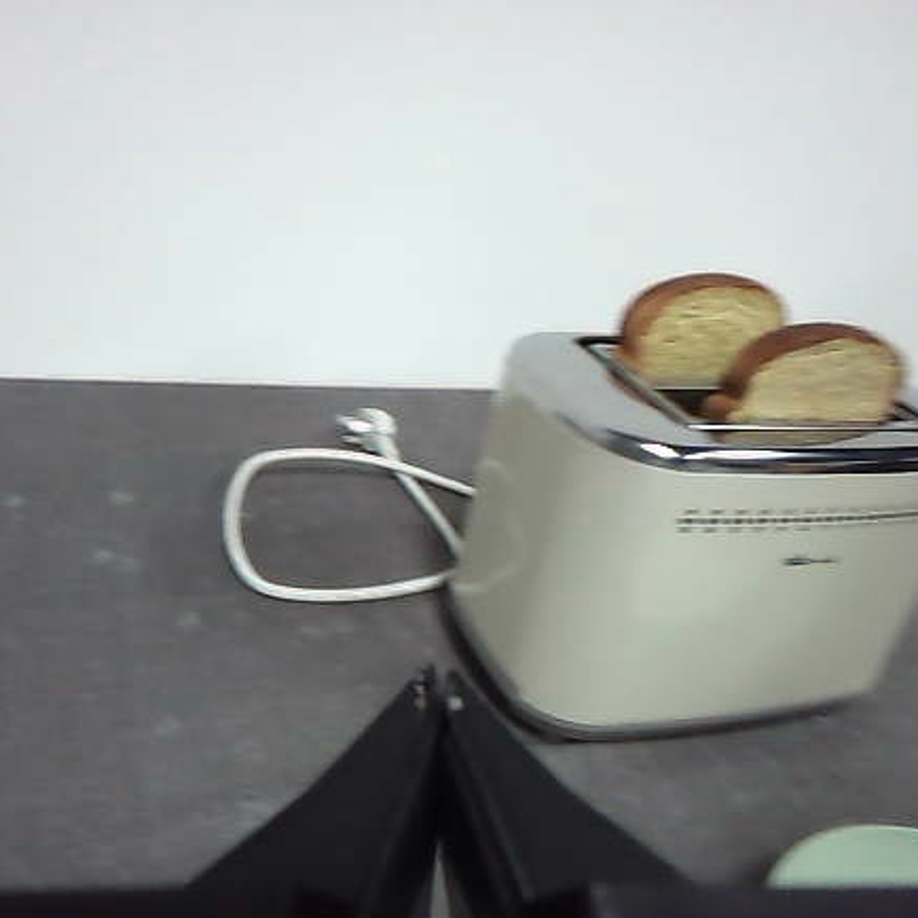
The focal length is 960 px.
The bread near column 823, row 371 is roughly 46 mm across.
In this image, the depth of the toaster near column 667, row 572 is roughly 445 mm.
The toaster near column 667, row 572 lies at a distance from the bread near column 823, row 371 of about 121 mm.
